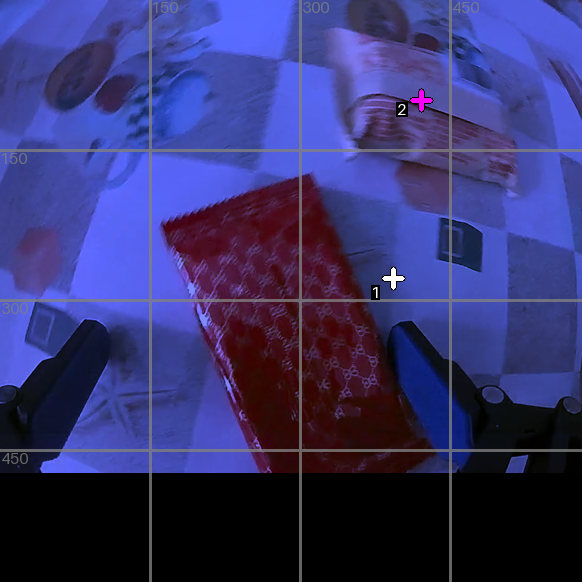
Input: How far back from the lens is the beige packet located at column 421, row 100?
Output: Maybe 113 millimetres.
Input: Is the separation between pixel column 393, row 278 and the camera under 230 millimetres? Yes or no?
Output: Yes.
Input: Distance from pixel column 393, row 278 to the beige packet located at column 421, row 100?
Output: It comes to 69 millimetres.
